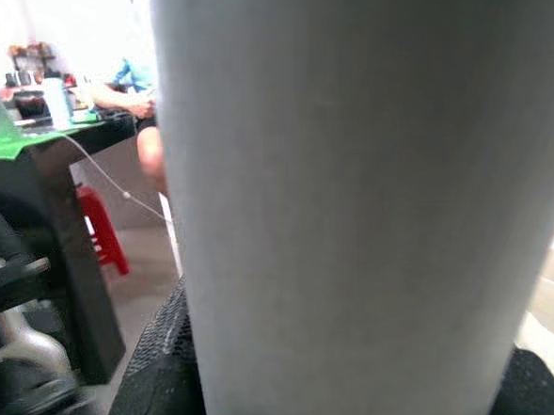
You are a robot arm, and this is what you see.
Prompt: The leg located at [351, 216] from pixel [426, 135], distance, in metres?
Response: 0.013 m.

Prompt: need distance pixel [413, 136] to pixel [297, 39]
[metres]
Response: 0.017 m.

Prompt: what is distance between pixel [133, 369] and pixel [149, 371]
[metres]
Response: 0.003 m.

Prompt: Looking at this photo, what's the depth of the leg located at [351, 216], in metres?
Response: 0.046 m.

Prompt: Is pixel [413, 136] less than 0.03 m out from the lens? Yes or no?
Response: No.

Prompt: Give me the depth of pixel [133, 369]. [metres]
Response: 0.062 m.

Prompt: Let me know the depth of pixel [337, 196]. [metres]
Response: 0.045 m.

